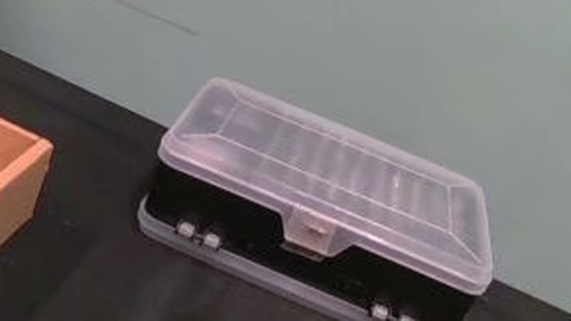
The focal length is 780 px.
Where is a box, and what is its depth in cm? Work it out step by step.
Location: (361, 231)
Opposite edges: (159, 147), (486, 283)
Span in the image = sqrt((486 - 159)**2 + (283 - 147)**2) = 354 px
Actual span ~ 15.2 cm
Depth = focal length * actual span / span in the image = 780 * 15.2 / 354 = 33.5 cm
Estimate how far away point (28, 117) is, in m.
0.422
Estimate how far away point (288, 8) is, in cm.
69.0
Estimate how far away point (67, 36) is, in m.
0.779
